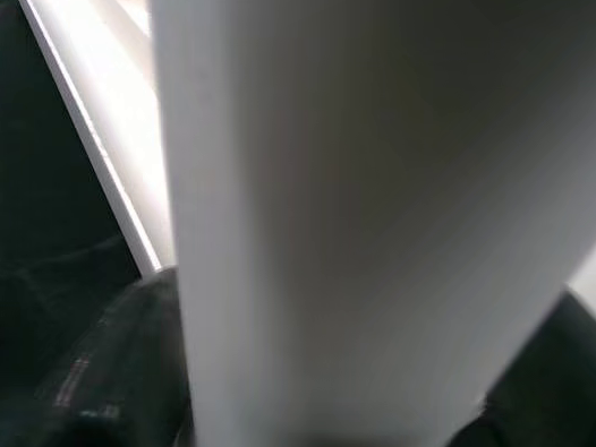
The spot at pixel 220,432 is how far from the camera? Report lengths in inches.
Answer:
Seen from the camera, the spot at pixel 220,432 lies at a depth of 2.5 inches.
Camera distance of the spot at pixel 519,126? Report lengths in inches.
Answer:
The estimated depth of the spot at pixel 519,126 from the camera is 2.1 inches.
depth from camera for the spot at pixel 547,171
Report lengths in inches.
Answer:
From where the picture was taken, the spot at pixel 547,171 is about 2.5 inches away.
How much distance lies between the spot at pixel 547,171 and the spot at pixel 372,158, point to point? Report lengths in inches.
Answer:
The distance of the spot at pixel 547,171 from the spot at pixel 372,158 is about 1.2 inches.
